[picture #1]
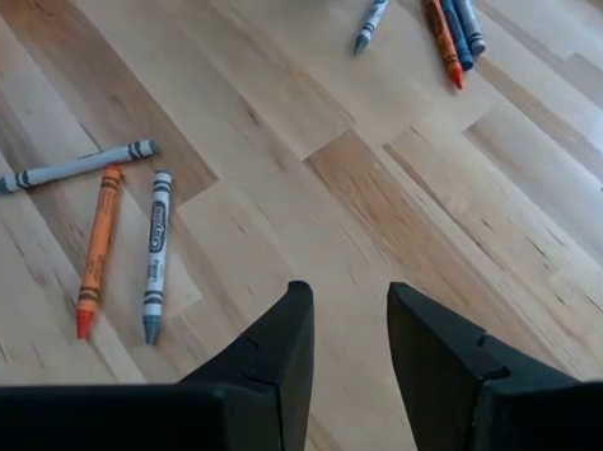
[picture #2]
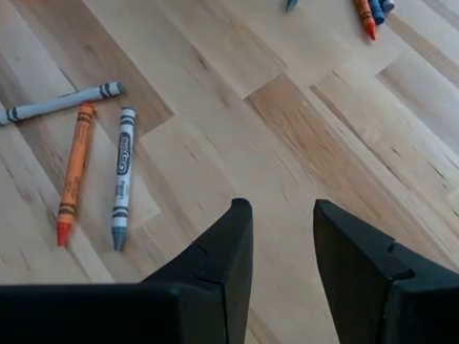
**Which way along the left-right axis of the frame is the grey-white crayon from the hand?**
left

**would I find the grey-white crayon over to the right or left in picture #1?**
left

